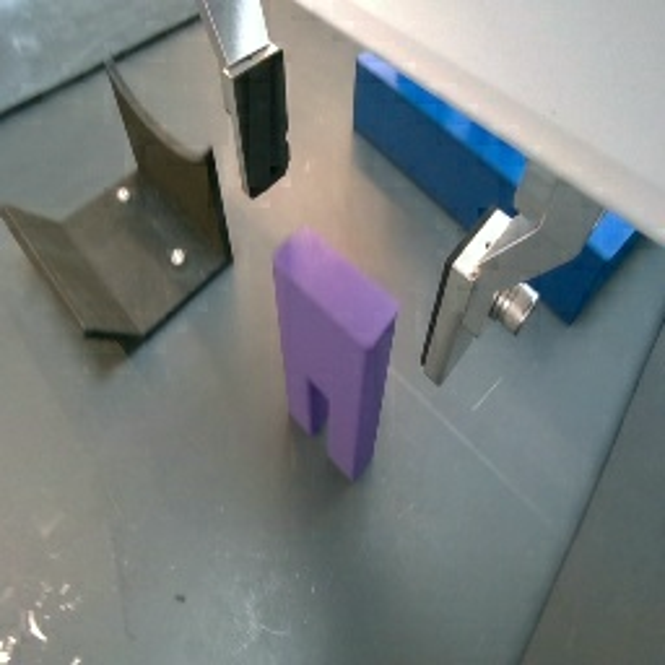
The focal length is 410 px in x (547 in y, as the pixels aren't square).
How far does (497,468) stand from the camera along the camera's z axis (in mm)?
233

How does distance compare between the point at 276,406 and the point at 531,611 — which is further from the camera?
the point at 276,406

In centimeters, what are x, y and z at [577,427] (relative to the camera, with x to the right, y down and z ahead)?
(15.4, 4.3, 24.5)

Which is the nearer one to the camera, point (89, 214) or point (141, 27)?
point (89, 214)

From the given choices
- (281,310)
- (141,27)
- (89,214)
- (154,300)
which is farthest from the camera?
(141,27)

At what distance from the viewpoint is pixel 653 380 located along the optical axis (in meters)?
0.245

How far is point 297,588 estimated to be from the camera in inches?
8.05

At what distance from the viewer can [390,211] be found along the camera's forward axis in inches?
13.03

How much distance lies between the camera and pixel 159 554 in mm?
211

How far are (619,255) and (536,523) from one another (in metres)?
0.147

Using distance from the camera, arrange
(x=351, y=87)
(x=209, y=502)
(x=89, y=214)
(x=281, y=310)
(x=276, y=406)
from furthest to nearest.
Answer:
(x=351, y=87), (x=89, y=214), (x=276, y=406), (x=209, y=502), (x=281, y=310)

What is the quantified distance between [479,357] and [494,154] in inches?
4.31

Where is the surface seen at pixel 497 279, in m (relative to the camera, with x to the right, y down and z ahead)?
(0.044, -0.010, 0.102)

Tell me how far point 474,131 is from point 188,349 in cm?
23.6

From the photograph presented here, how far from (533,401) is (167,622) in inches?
8.99

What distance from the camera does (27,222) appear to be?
279 millimetres

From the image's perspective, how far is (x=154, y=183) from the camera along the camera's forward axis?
32.8 cm

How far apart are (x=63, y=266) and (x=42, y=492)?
0.361ft

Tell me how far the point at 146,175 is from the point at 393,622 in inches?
11.94

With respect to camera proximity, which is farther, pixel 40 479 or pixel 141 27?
pixel 141 27

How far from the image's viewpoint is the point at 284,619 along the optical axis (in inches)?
7.81

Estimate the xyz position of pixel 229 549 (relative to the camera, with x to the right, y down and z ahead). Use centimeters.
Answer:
(-5.0, 8.6, 21.3)

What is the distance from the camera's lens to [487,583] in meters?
0.206
